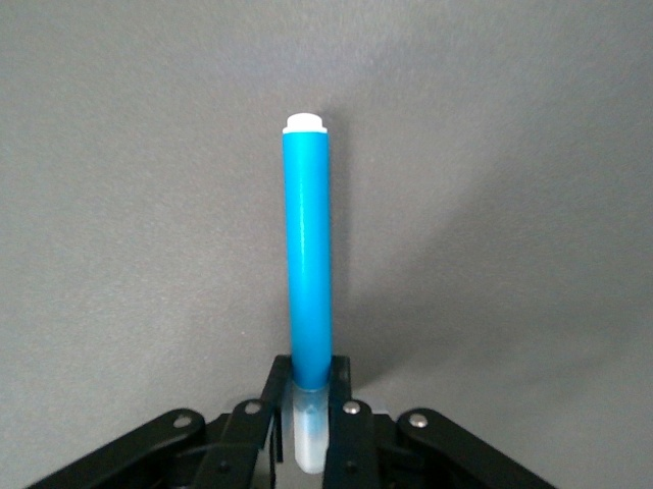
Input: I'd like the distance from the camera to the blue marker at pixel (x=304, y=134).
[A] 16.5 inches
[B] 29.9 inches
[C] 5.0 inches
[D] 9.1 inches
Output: C
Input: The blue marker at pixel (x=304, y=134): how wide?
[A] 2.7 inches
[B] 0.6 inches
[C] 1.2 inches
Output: B
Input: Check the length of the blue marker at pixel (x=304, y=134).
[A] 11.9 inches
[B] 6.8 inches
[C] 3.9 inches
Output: C
